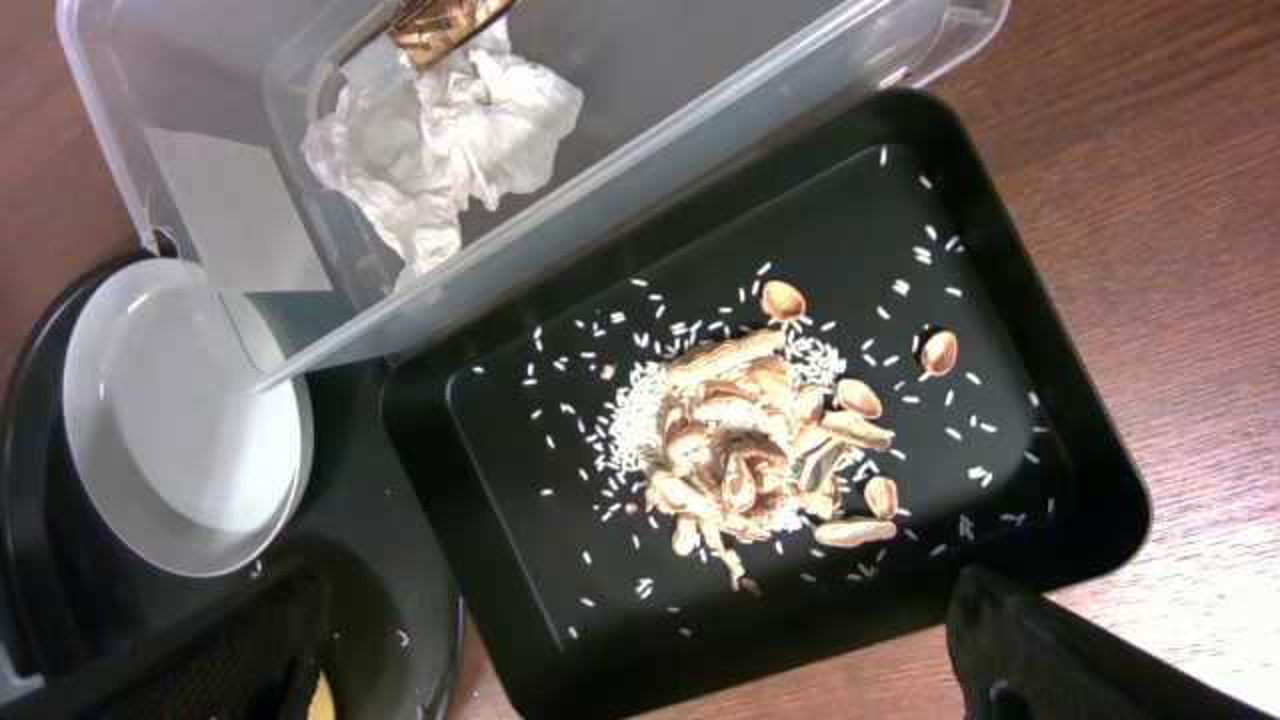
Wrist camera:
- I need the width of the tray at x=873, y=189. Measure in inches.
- 11.0 in
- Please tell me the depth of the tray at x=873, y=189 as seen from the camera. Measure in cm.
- 27.1 cm
